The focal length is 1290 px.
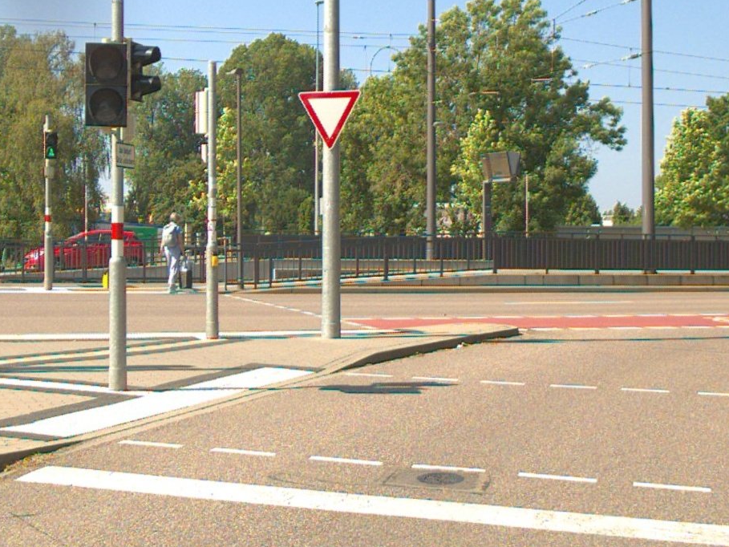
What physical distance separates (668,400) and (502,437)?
10.1 ft

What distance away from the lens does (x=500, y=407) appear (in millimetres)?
11472

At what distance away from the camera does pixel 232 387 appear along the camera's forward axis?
12.4 metres

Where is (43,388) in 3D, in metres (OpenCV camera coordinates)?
(-2.97, 1.02, 11.86)

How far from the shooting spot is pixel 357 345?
16.3 metres

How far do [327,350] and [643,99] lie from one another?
1985 cm

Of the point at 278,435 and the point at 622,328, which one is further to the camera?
the point at 622,328

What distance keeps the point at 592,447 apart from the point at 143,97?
535 cm

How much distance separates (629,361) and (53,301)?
37.5 feet

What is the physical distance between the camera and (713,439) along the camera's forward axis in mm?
10063

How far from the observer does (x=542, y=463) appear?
8.76 metres

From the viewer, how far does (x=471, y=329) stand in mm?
18462

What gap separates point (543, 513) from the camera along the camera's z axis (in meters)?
7.27

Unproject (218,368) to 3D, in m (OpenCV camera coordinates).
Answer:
(-1.58, 0.98, 13.97)

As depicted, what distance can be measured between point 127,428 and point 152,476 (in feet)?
6.48

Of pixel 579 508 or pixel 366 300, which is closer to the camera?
pixel 579 508

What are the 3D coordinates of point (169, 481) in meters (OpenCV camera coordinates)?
(-1.18, 1.20, 7.80)

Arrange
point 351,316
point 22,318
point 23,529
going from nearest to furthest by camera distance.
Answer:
point 23,529 < point 22,318 < point 351,316

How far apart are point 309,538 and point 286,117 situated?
11132 mm

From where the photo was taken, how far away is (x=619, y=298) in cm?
2727

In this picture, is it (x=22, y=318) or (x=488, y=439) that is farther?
(x=22, y=318)

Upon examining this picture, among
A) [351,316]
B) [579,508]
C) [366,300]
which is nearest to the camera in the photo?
[579,508]

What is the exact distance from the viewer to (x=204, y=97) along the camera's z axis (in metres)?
17.2
